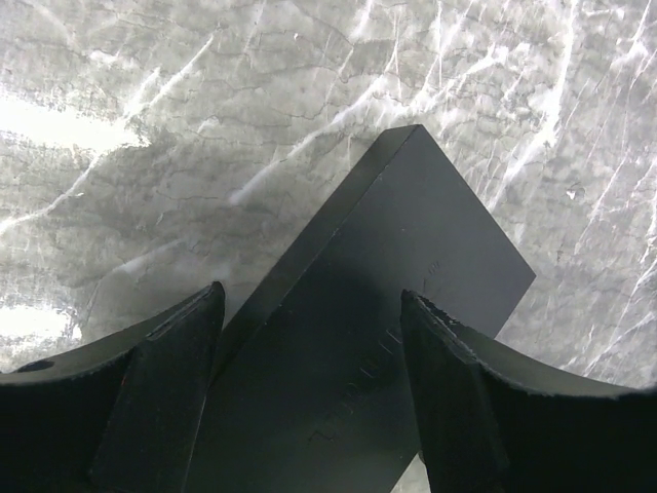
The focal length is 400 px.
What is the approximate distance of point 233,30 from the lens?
0.462 ft

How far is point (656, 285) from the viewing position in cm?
28.7

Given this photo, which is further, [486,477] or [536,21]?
[536,21]

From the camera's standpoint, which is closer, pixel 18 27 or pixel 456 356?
pixel 456 356

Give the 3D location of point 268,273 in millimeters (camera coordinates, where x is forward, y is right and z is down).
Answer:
(161, -23, 10)

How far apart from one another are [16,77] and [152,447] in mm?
112

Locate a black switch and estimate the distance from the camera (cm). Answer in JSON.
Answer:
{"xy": [411, 236], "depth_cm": 15.6}

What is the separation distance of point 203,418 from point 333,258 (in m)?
0.07

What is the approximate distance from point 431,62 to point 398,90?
0.02 metres

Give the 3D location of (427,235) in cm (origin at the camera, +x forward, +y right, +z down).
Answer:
(16.0, 4.0, -0.5)

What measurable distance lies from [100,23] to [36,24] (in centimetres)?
1.7

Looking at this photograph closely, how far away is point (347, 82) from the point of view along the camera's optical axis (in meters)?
0.16

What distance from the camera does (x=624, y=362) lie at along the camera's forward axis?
0.28 meters

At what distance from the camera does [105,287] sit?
136 millimetres

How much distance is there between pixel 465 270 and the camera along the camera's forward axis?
17.1cm

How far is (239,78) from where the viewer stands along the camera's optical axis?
144mm

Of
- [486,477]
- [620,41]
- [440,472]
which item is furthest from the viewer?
[620,41]

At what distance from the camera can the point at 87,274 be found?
5.26 inches
